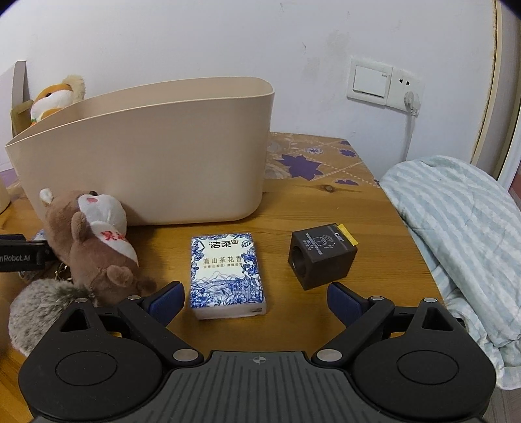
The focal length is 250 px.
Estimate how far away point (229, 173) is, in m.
0.189
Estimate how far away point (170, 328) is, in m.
0.148
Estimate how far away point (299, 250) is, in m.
0.176
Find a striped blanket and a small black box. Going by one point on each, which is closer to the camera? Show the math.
Striped blanket: pixel (462, 219), depth ≈ 24.1 cm
Small black box: pixel (322, 254), depth ≈ 16.3 cm
Compare the depths: 16.3 < 24.1
Answer: small black box
